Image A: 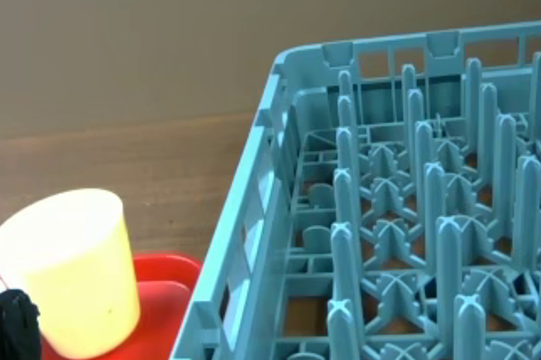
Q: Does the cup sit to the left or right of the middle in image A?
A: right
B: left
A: B
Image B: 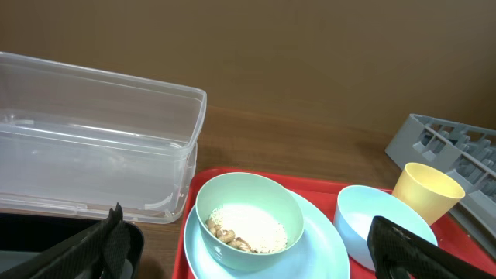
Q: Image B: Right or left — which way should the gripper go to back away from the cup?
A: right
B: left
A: B
